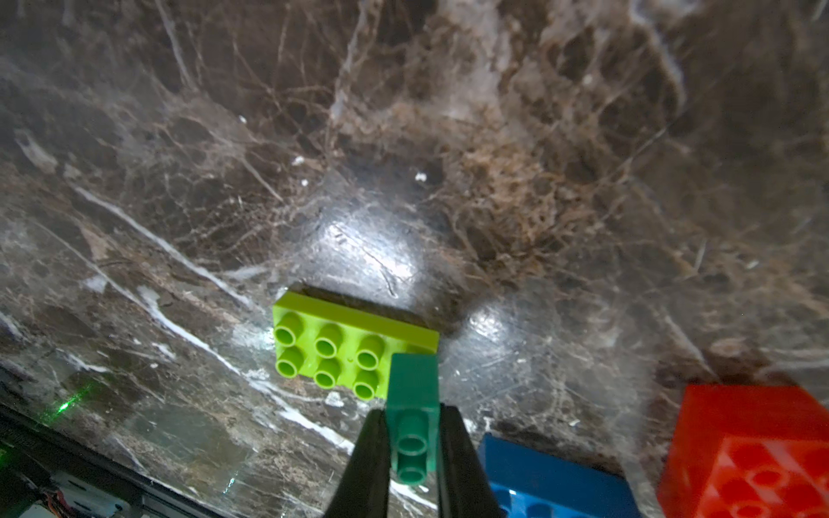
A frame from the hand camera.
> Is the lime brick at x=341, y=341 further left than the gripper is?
Yes
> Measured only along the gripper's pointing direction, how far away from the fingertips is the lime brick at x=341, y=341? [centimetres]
2.2 cm
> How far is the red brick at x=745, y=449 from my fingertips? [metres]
0.099 m
